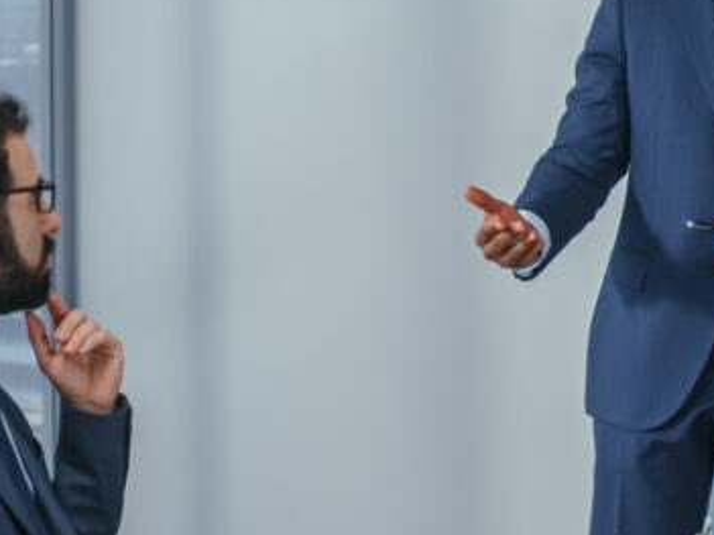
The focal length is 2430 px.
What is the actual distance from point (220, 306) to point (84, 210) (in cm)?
43

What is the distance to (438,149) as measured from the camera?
5.37 m

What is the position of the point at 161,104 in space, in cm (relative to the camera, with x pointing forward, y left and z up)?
(565, 45, 38)

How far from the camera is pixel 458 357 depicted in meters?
5.38

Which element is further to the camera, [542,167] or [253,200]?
[253,200]

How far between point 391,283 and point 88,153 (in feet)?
2.74

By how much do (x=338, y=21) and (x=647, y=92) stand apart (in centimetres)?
139

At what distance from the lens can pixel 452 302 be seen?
5373 mm

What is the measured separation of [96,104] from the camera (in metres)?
5.73

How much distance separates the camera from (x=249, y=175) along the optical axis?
219 inches

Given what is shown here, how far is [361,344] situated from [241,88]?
65 cm

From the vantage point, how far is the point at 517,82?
17.3 feet

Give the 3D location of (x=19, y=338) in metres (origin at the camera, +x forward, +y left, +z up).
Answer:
(5.62, 0.78, -0.17)

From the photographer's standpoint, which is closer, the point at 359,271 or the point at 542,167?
the point at 542,167

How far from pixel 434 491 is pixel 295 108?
0.91m

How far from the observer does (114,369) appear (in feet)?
10.6

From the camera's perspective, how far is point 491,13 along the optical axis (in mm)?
5280

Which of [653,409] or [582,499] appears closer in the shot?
[653,409]

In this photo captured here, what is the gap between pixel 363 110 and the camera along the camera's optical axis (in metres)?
5.42

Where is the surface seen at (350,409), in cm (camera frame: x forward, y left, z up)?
(551, 1, -32)

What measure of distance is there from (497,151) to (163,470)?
1.13 m
